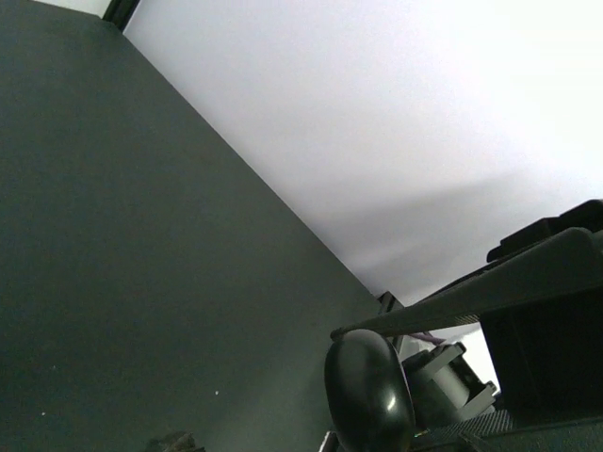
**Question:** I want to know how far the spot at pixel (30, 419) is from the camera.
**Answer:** 27.8 centimeters.

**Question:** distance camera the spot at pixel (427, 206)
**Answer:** 67.1 centimeters.

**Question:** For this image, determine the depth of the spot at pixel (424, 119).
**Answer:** 63.4 centimeters.

